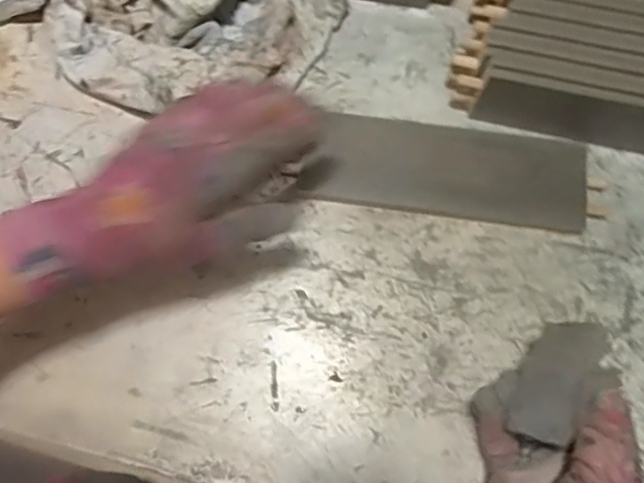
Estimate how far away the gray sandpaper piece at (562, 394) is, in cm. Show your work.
Endpoints: (578, 322), (527, 444)
Real size ≈ 7.3 cm
Size in the image = √((578 − 527)² + (444 − 322)²) = 132 px
Focal length ≈ 620 px
Distance from the camera = focal length × real size ÷ size in the image = 620 × 7.3 ÷ 132 = 34.3 cm
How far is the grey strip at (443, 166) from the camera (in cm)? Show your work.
Endpoints: (300, 177), (586, 214)
Real size ≈ 20.8 cm
Size in the image = √((586 − 300)² + (214 − 177)²) = 288 px
Distance from the camera = focal length × real size ÷ size in the image = 620 × 20.8 ÷ 288 = 44.8 cm
